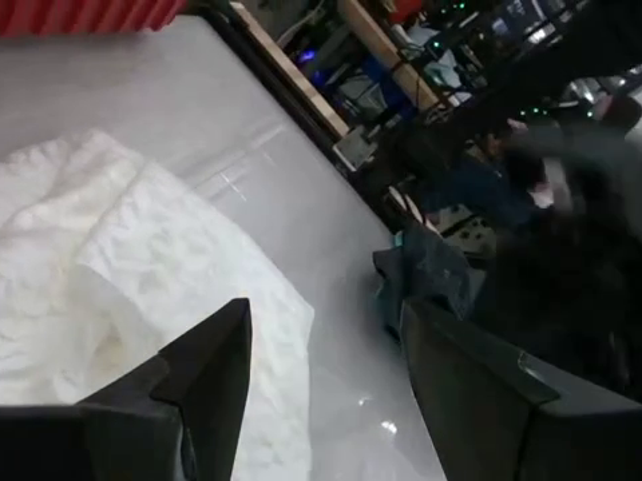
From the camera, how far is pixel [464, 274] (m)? 0.536 metres
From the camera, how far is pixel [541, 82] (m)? 0.496 metres
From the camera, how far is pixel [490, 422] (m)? 0.070 metres
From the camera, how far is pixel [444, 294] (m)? 0.471 metres
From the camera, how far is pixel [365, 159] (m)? 0.681 metres
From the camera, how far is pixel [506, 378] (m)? 0.067 metres
